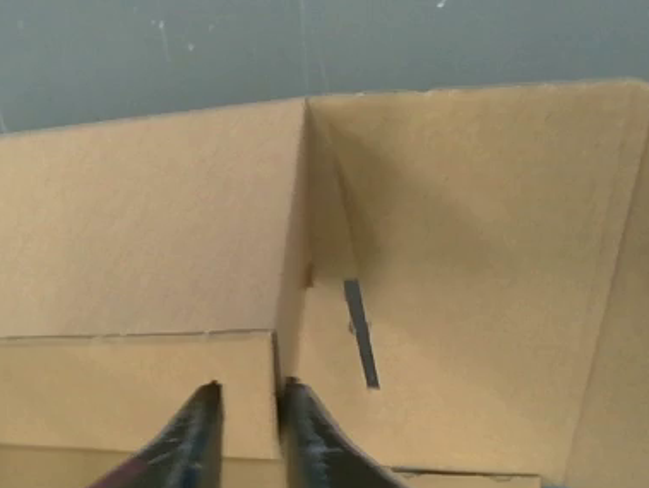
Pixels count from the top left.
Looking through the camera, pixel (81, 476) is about 0.295 meters away.
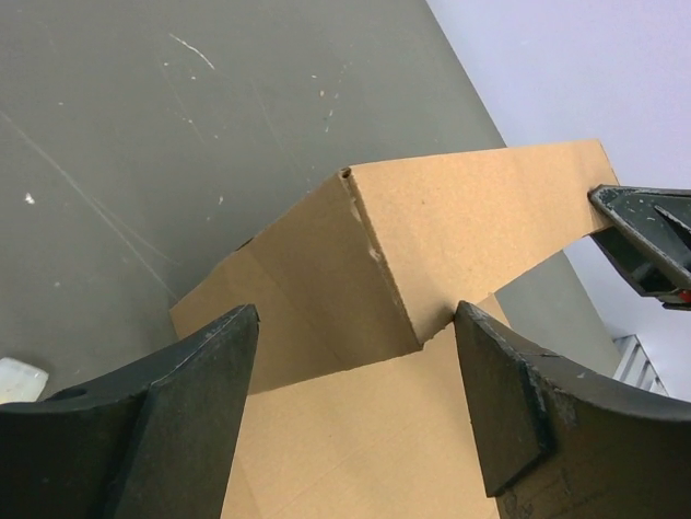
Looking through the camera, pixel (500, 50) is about 0.662 meters away.
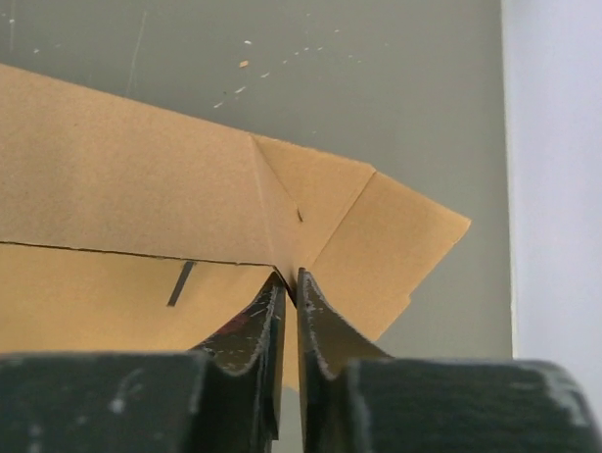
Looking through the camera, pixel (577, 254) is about 0.415 meters away.
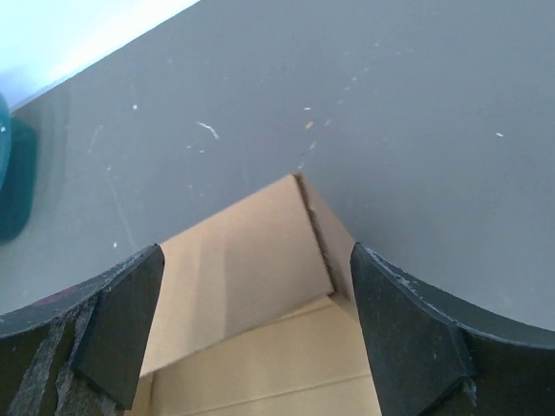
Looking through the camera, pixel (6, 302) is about 0.505 meters away.
